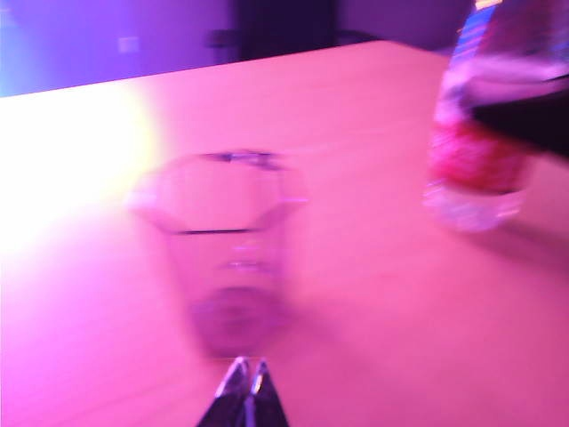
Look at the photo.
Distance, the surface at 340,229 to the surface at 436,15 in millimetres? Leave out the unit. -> 2443
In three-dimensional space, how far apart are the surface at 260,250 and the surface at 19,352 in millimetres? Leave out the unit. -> 172
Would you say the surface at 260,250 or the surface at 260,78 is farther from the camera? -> surface at 260,78
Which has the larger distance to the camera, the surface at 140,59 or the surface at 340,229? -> surface at 140,59
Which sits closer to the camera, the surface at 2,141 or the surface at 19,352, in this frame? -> surface at 19,352
